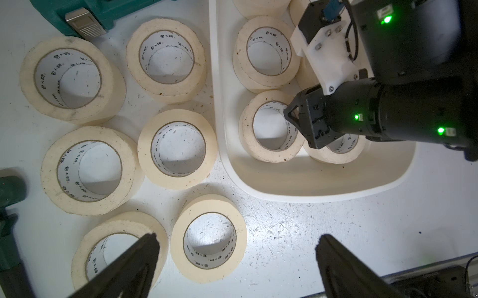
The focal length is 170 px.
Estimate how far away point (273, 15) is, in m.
0.306
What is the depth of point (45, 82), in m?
0.238
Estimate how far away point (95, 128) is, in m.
0.234
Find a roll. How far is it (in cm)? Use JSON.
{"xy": [72, 84], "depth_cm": 26.3}
